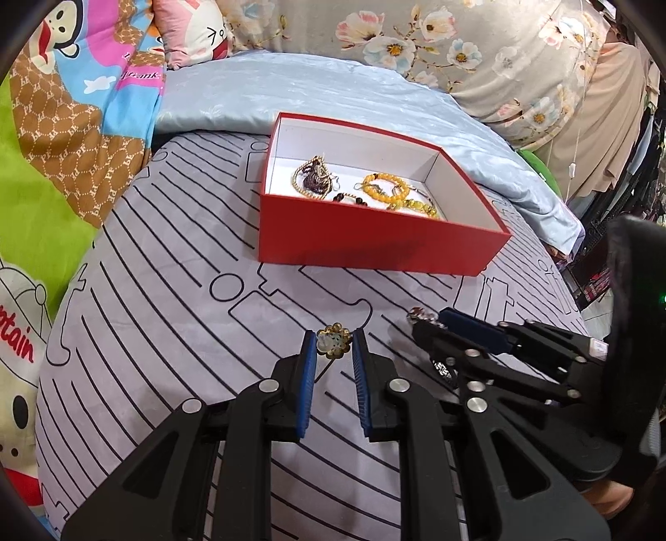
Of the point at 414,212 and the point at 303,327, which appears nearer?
the point at 303,327

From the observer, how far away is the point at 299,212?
16.3 centimetres

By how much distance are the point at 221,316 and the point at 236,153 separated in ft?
0.747

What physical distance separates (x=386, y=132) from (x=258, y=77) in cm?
40.7

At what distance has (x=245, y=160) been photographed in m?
0.285

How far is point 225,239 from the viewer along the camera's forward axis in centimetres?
20.4

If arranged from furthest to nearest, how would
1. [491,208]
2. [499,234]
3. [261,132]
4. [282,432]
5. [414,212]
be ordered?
1. [261,132]
2. [414,212]
3. [491,208]
4. [499,234]
5. [282,432]

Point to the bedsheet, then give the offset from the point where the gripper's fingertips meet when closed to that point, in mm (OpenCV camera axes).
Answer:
(167, 300), offset (-119, -13, 25)

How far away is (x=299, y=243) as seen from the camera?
0.610ft

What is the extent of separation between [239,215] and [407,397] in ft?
0.694

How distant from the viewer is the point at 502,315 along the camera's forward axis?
0.229 metres

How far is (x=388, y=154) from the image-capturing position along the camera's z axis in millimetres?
320

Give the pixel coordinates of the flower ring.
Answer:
(333, 342)

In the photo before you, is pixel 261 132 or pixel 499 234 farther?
pixel 261 132

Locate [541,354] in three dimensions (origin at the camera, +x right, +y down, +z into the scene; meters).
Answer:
(0.130, 0.053, 0.114)

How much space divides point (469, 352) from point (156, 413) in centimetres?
18.2

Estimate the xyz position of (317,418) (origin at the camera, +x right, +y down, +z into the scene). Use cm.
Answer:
(-0.9, 9.1, 13.9)

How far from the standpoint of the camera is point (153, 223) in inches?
7.56

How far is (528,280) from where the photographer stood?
11.01 inches
